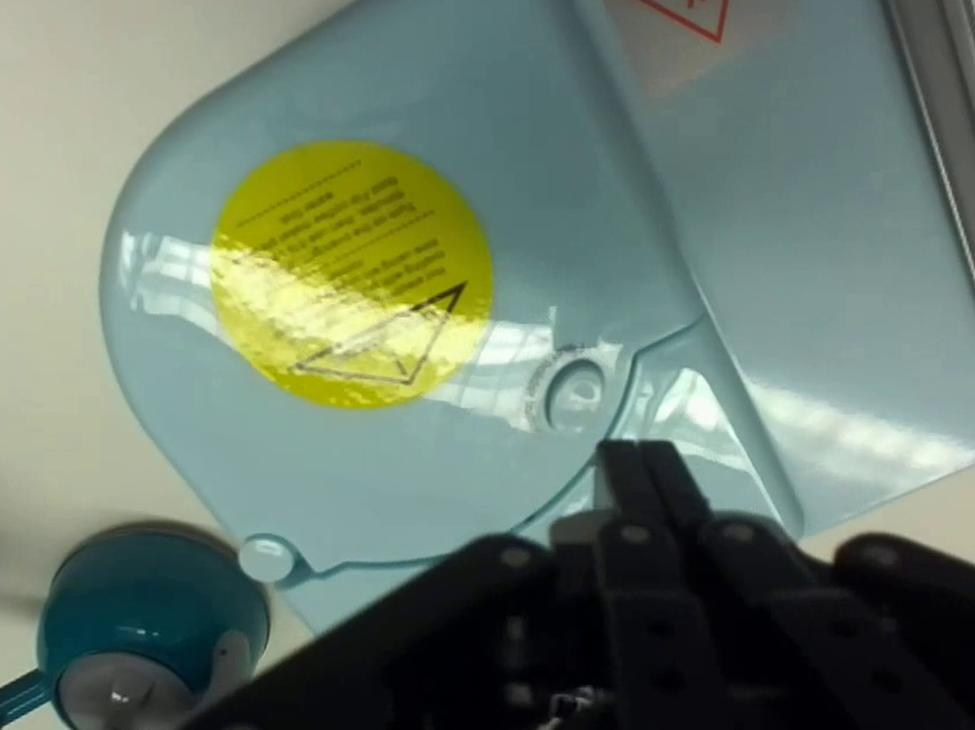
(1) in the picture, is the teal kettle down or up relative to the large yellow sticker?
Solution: down
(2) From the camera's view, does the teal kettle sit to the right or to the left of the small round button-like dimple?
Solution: left
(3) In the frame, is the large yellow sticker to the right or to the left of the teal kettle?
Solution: right
